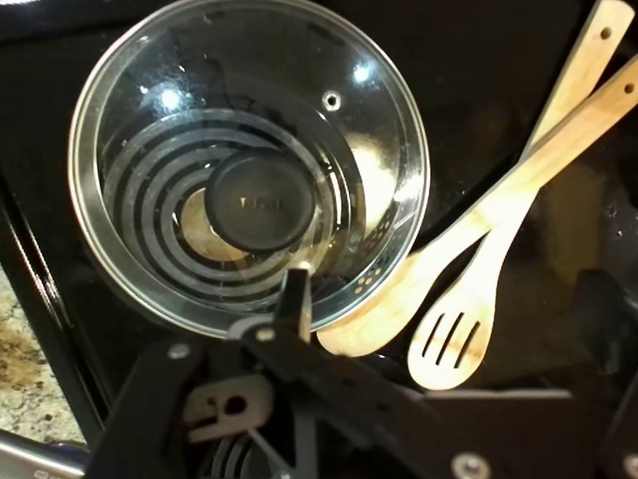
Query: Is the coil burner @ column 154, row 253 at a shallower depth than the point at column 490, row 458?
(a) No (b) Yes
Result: a
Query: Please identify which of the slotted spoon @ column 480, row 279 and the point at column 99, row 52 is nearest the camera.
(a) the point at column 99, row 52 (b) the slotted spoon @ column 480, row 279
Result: a
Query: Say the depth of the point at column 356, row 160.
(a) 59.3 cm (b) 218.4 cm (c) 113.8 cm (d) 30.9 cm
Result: d
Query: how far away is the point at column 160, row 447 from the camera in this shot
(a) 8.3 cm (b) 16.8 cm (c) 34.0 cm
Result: a
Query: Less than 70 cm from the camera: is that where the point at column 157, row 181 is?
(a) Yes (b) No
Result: a
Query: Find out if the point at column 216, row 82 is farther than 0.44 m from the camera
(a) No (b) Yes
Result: a
